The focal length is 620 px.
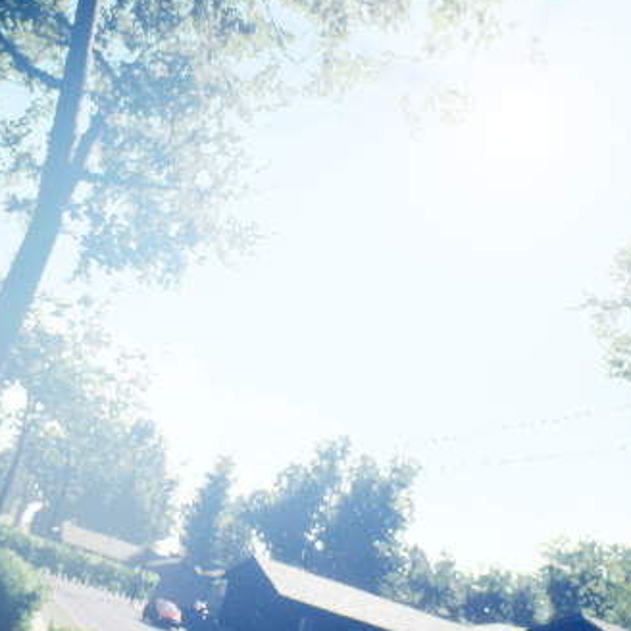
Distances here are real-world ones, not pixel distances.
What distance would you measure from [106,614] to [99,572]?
29293 millimetres

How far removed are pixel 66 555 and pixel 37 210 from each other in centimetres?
6769

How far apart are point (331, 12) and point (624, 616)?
8902 cm

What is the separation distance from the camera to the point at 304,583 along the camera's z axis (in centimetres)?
4841

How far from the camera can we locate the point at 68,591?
48293mm

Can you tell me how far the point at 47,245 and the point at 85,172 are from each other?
7.19 ft

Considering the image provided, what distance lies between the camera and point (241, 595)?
50.2 metres

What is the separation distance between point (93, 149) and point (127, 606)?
51.6 m

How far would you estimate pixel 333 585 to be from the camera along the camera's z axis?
169ft

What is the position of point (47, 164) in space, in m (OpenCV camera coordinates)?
(-4.85, -2.71, 10.46)

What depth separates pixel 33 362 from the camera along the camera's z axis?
5076 centimetres

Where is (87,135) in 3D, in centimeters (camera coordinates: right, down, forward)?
(-478, -373, 1217)

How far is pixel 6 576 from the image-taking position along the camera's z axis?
1012 inches

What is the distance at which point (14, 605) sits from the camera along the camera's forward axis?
21106 mm

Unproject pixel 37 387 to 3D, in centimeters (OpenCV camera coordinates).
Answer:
(-2217, 562, 4665)

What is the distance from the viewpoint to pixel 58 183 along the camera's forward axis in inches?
411

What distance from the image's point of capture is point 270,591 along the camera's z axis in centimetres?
4634
